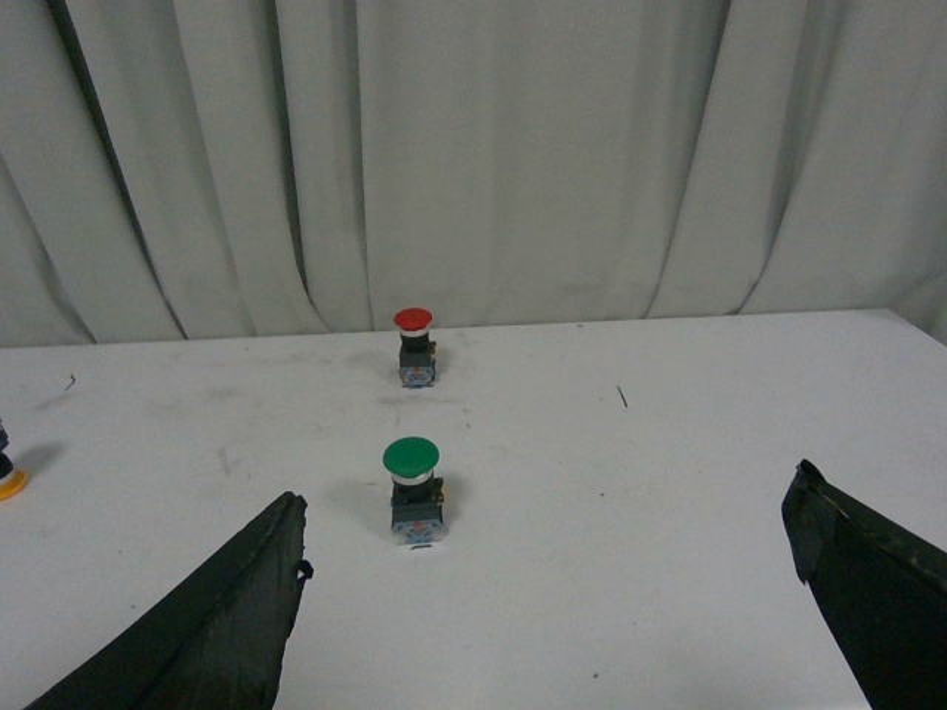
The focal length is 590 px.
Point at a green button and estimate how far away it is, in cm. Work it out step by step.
Pixel: (409, 457)
Endpoints: (383, 457), (438, 457)
Apparent size = 438 − 383 = 55 px
True size ≈ 3.8 cm
Distance = focal length × true size ÷ apparent size = 590 × 3.8 ÷ 55 = 40.8 cm
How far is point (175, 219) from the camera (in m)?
0.613
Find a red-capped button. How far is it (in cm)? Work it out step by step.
Pixel: (412, 318)
Endpoints: (394, 319), (431, 319)
Apparent size = 431 − 394 = 37 px
True size ≈ 3.6 cm
Distance = focal length × true size ÷ apparent size = 590 × 3.6 ÷ 37 = 57.4 cm
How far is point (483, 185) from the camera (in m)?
0.603
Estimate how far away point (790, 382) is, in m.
0.601
